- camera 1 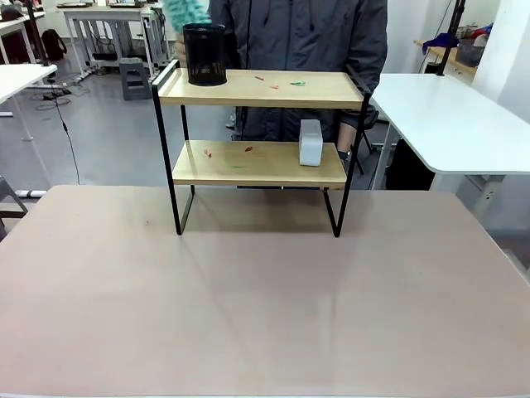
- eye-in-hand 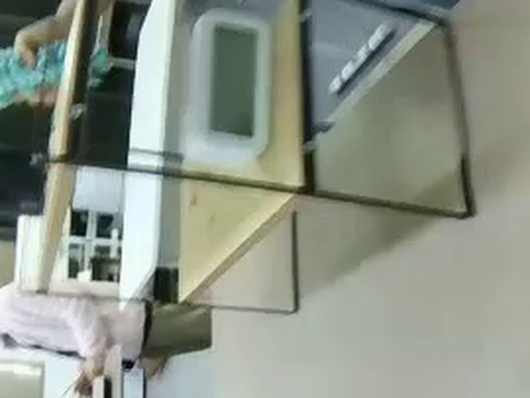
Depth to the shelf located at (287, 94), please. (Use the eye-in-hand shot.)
approx. 0.577 m
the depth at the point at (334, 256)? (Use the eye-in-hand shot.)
approx. 0.843 m
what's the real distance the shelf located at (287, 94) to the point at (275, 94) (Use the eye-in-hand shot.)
approx. 0.028 m
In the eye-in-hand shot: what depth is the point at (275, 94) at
approx. 0.603 m
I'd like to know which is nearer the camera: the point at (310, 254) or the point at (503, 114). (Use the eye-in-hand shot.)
the point at (503, 114)
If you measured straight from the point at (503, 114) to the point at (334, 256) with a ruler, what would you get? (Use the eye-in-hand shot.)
approx. 0.332 m
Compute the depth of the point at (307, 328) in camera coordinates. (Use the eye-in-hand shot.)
approx. 0.893 m
